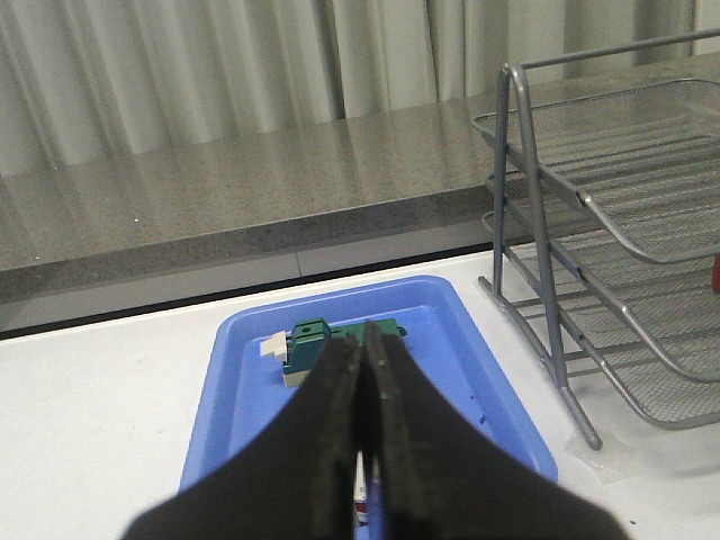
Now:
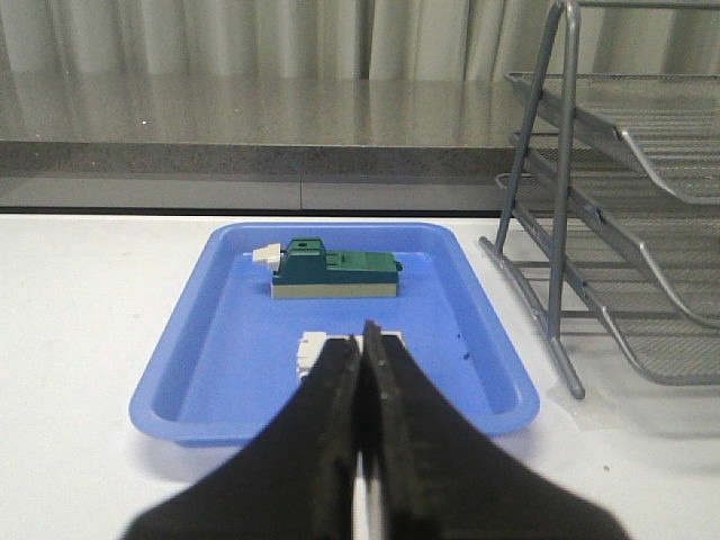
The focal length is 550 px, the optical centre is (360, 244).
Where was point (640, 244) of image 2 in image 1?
[622, 307]
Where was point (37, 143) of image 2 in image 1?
[38, 265]
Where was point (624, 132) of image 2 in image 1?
[587, 198]
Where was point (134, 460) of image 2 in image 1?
out of view
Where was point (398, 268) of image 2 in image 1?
[402, 333]
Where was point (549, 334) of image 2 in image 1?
[558, 383]
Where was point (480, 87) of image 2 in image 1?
[456, 107]
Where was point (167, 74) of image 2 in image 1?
[151, 153]
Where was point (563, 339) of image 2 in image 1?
[572, 382]
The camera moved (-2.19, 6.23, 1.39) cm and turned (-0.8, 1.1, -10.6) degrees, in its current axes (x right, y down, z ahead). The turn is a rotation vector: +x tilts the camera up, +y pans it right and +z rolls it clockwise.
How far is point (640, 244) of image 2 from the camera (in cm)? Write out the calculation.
In image 1: (622, 307)
Lens distortion: small
Corrected for the turn = (622, 307) rotated by (0.8, -1.1, 10.6) degrees = (594, 344)
Parallax in y = 344 - 244 = 100 px
Pixels from centre = 344 - 244 = 100 px
Depth = (focal length · move down - pixels from centre · move ahead) / parallax = (550 · 6.23 - 100 · 1.39) / 100 = (3426.5 - 139) / 100 = 3287.5 / 100 = 32.9 cm
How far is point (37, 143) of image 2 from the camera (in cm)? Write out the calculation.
In image 1: (38, 265)
Lens distortion: small
Corrected for the turn = (38, 265) rotated by (0.8, -1.1, 10.6) degrees = (26, 196)
Parallax in y = 196 - 143 = 53 px
Pixels from centre = 196 - 244 = -48 px
Depth = (focal length · move down - pixels from centre · move ahead) / parallax = (550 · 6.23 - (-48) · 1.39) / 53 = (3426.5 - (-66.72)) / 53 = 3493.22 / 53 = 65.9 cm
